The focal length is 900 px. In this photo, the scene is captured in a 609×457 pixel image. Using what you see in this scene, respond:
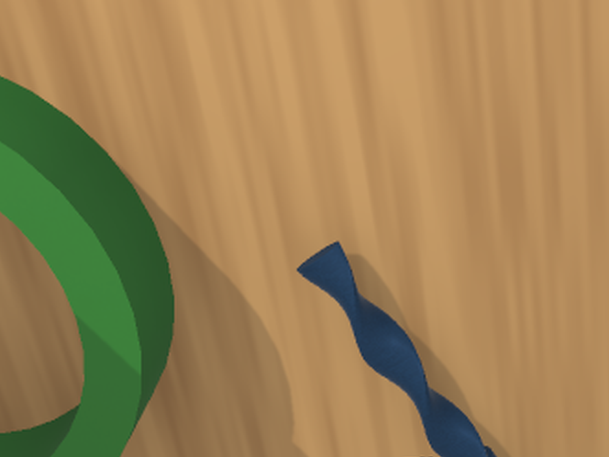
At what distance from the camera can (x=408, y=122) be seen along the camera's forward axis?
0.173 meters

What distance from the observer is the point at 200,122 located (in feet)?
0.586

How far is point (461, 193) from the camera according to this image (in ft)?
0.580

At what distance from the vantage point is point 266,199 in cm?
18.3

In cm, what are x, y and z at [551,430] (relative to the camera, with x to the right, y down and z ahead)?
(5.5, 4.5, 19.4)

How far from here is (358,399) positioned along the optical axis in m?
0.197

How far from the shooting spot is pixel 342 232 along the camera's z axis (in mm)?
183

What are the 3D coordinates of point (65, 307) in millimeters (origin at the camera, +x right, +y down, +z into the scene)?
(-51, 17, 198)

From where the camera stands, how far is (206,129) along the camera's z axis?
0.179 m

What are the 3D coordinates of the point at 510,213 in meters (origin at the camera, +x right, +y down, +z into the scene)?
(0.041, -0.003, 0.177)

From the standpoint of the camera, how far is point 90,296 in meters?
0.168

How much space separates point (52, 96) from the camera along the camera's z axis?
18.1 centimetres
